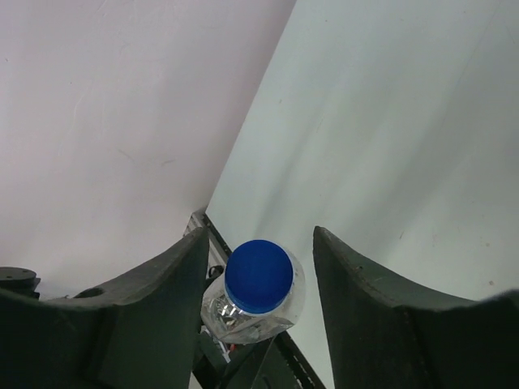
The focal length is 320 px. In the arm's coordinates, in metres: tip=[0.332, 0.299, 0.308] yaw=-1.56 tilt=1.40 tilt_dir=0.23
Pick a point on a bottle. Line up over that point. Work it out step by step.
Bottle: pixel (255, 301)
Where the gripper would land: (485, 284)
Error right in the image: about 0.004 m
Error up in the image: about -0.032 m
Image right, in the arm's axes = (cos(yaw), sin(yaw)) = (cos(-1.56), sin(-1.56)) = (0.011, -1.000)
Image up, in the arm's axes = (-sin(yaw), cos(yaw)) = (1.000, 0.011)
Move = error right * image right + error up * image up = 0.004 * (0.011, -1.000) + (-0.032) * (1.000, 0.011) = (-0.032, -0.004) m
Goal = tip + move = (0.332, 0.299) + (-0.032, -0.004) = (0.300, 0.295) m
Length of the move = sqrt((-0.032)^2 + (-0.004)^2) = 0.032 m
Lined up before moving (within 0.02 m)? 0.032 >= 0.02, so no
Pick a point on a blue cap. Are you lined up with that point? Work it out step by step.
Blue cap: pixel (258, 271)
Where the gripper would land: (485, 284)
Error right in the image: about 0.004 m
Error up in the image: about -0.019 m (measured parallel to the ground, though from here the point appears above the landing spot)
Image right, in the arm's axes = (cos(yaw), sin(yaw)) = (cos(-1.56), sin(-1.56)) = (0.011, -1.000)
Image up, in the arm's axes = (-sin(yaw), cos(yaw)) = (1.000, 0.011)
Move = error right * image right + error up * image up = 0.004 * (0.011, -1.000) + (-0.019) * (1.000, 0.011) = (-0.019, -0.004) m
Goal = tip + move = (0.332, 0.299) + (-0.019, -0.004) = (0.313, 0.295) m
Length of the move = sqrt((-0.019)^2 + (-0.004)^2) = 0.019 m
Lined up (within 0.02 m)? 0.019 < 0.02, so yes
